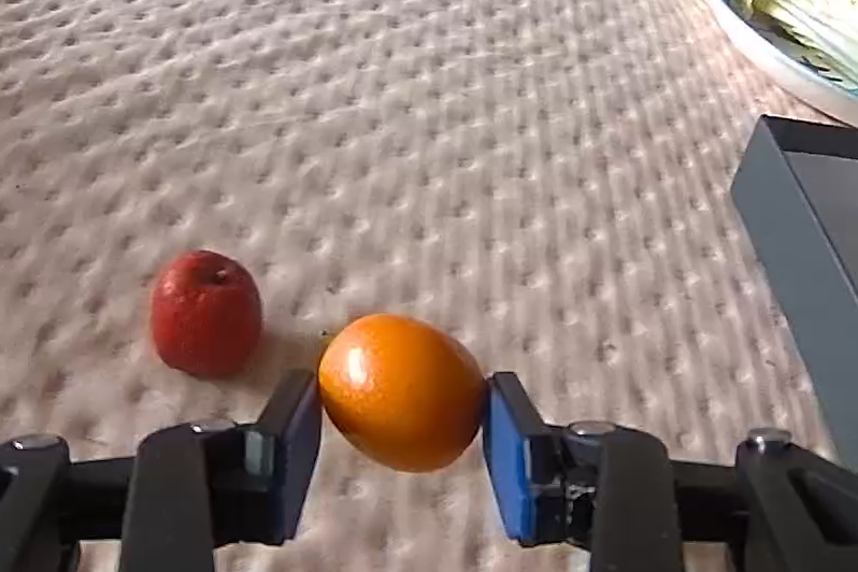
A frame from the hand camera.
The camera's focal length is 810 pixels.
Please say which way the red fruit at pixel (204, 308) must be moved horizontally for it to be centred in this photo.
1. right
2. left
1
Is the red fruit at pixel (204, 308) too wide to fit between gripper fingers that open to 10 millimeters?
1. No
2. Yes
2
